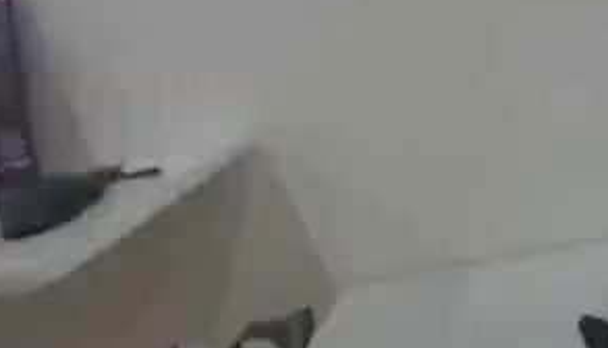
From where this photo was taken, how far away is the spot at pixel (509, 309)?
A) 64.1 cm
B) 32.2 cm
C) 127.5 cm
A
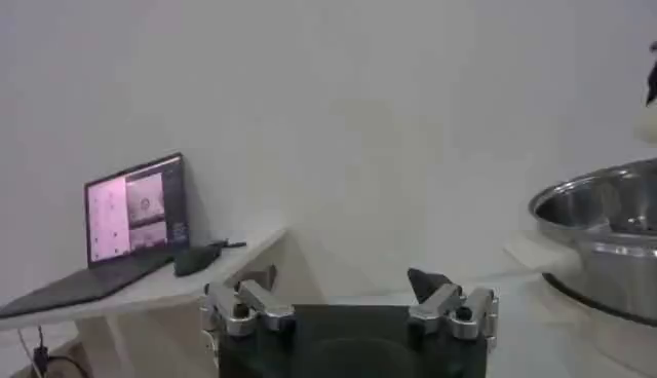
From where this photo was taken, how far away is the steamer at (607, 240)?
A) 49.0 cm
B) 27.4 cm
B
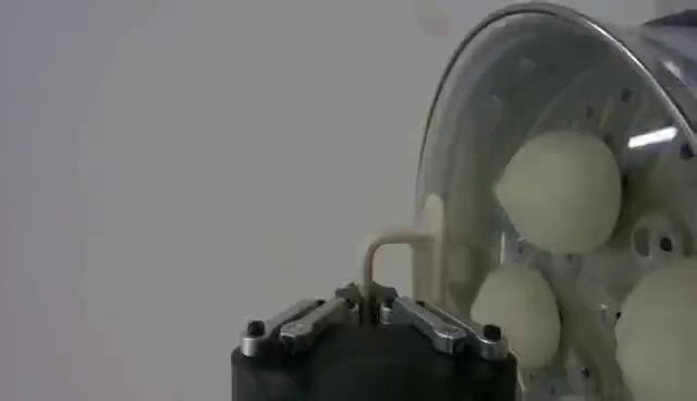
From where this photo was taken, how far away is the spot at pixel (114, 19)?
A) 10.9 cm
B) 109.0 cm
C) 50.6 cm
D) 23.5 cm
C
